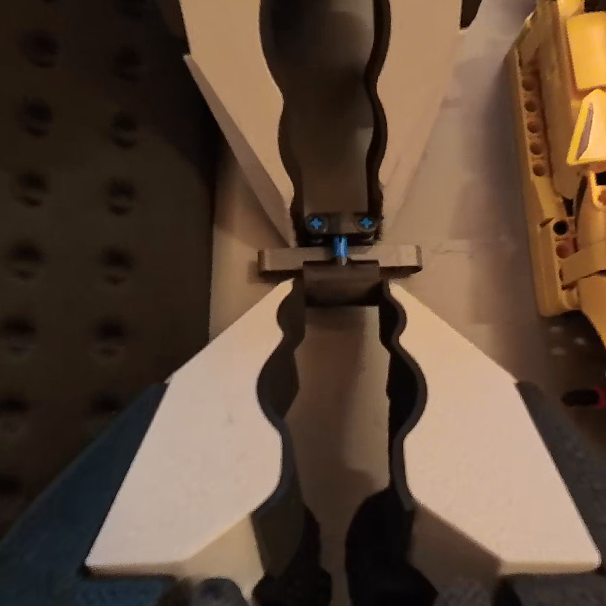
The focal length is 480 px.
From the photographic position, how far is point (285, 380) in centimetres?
10.3

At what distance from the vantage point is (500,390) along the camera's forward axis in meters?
0.09

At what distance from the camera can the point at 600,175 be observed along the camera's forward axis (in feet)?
0.45

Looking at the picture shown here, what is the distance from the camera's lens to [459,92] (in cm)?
17.9

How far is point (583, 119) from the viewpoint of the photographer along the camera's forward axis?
13.0cm

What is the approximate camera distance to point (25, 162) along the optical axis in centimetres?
15.1

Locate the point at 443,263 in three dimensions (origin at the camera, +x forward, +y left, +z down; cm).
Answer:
(16.7, -5.1, -1.3)

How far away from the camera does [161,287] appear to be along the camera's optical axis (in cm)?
15.1

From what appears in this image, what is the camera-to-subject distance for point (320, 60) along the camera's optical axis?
0.18 metres

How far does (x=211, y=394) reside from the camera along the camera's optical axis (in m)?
0.09
